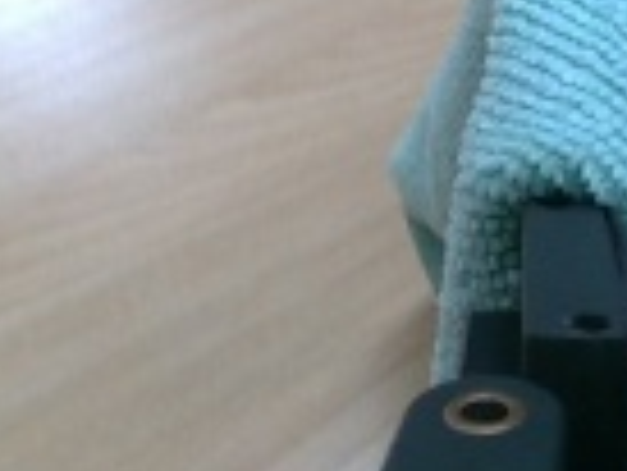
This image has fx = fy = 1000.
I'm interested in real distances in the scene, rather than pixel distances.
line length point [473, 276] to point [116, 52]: 0.228 m
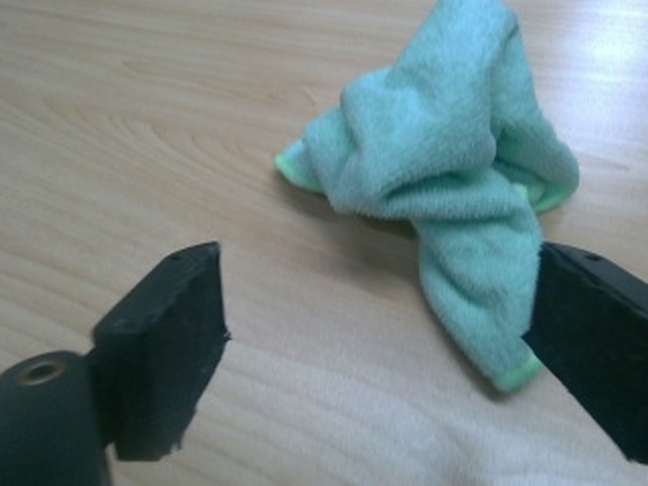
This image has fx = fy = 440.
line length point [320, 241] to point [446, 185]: 0.066 m
